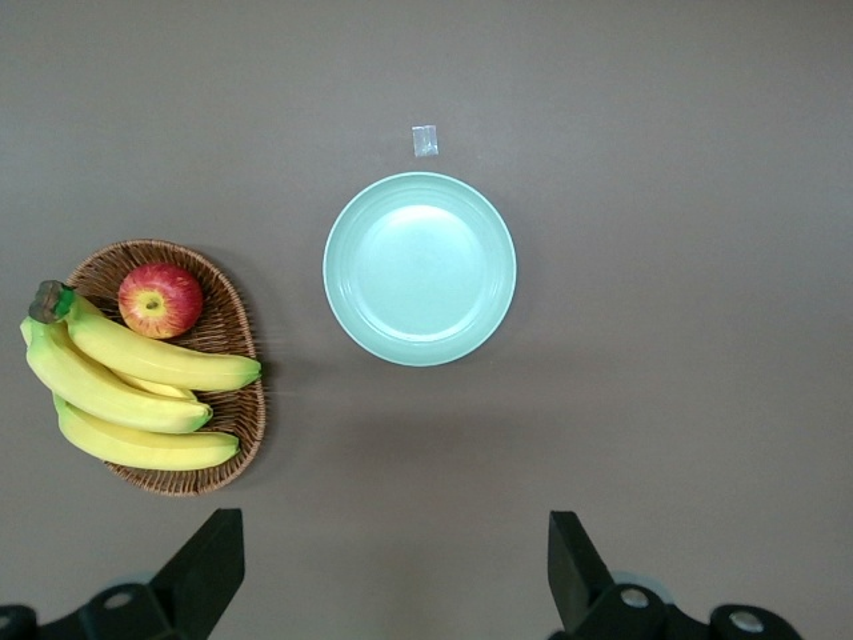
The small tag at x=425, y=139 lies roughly 0.45 metres from the fingertips.
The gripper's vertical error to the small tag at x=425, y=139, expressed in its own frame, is 0.22 metres up.
